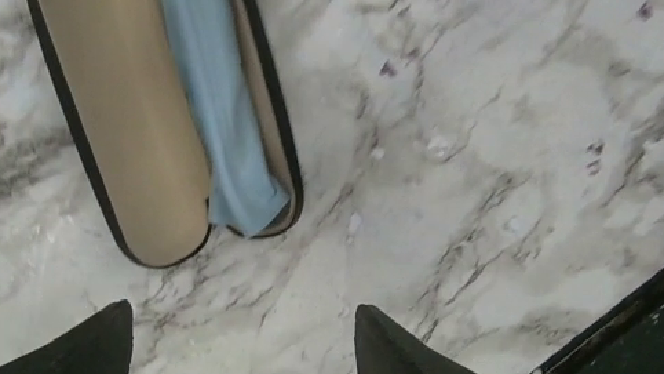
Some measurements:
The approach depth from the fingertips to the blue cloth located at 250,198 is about 0.111 m.
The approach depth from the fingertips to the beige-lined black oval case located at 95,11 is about 0.178 m.
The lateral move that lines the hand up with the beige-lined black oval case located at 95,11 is 0.078 m left.
